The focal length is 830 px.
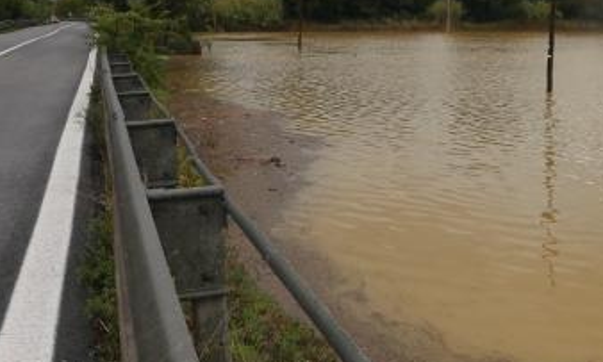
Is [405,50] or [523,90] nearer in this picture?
[523,90]

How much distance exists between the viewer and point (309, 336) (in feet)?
20.1

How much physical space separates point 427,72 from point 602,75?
7626 millimetres

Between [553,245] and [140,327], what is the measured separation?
7321 mm

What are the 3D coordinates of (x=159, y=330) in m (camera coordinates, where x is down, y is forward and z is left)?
(0.39, 2.30, 0.36)

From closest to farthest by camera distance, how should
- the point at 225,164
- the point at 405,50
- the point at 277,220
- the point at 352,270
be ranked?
the point at 352,270, the point at 277,220, the point at 225,164, the point at 405,50

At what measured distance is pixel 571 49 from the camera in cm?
6020

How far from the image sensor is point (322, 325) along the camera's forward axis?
2679mm

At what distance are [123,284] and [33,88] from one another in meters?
15.1

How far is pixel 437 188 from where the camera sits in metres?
11.8

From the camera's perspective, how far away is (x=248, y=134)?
17263 mm

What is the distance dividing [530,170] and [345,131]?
17.3 ft

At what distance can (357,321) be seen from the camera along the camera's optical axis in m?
7.03

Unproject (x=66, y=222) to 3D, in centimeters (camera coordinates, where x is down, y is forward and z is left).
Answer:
(30, 674, 176)

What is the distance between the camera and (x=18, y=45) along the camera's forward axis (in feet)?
124

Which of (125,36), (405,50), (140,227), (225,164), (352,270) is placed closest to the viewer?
(140,227)

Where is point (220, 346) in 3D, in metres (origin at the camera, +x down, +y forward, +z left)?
(0.65, 3.41, 0.31)

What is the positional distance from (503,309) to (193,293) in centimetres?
440

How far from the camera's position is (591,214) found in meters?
10.3

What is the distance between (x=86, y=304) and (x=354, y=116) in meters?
15.4

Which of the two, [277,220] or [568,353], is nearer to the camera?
[568,353]

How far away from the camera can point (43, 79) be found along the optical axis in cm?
1978

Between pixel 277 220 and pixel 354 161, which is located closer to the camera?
pixel 277 220
